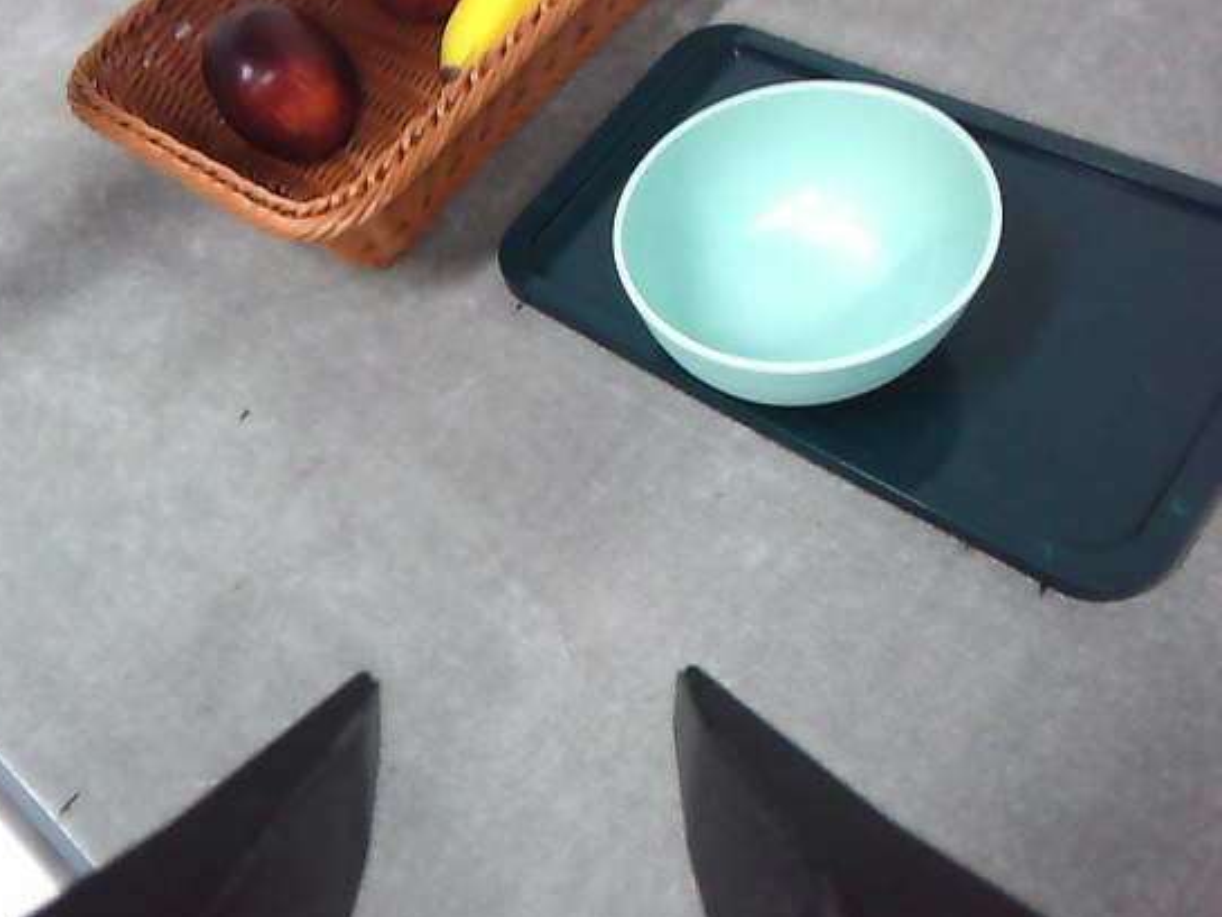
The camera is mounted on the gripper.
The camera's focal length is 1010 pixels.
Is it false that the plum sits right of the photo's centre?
yes
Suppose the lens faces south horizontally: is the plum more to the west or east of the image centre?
east
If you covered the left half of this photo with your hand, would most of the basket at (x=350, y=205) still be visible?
no
